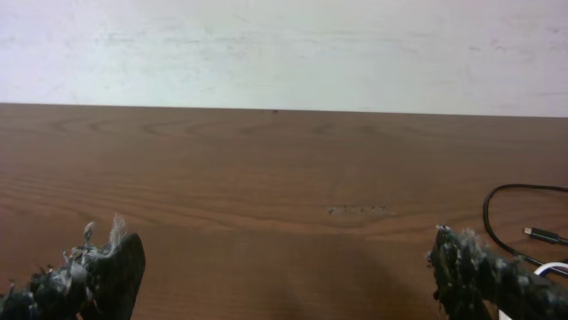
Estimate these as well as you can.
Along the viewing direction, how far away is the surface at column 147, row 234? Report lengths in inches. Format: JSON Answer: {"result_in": 12.7}
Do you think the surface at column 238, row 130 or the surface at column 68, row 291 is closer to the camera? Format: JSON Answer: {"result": "surface at column 68, row 291"}
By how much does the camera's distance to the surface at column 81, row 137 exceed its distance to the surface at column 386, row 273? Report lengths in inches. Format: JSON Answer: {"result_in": 9.4}
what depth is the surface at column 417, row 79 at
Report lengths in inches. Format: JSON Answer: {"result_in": 21.5}
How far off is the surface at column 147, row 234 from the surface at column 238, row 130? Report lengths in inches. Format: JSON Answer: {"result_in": 10.1}
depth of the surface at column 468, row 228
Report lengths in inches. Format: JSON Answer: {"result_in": 12.6}
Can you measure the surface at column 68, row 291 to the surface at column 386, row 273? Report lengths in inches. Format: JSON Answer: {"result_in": 10.7}
